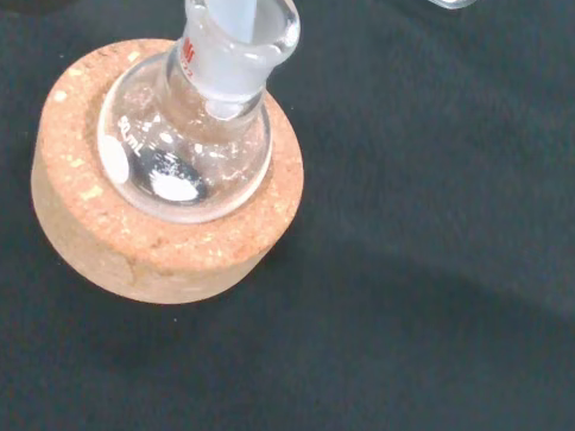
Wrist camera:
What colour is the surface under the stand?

Black

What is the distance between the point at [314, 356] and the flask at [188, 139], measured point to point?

around 3.4 inches

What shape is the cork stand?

It is a thick, round ring.

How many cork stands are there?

One

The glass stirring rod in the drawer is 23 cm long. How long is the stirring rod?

23 cm

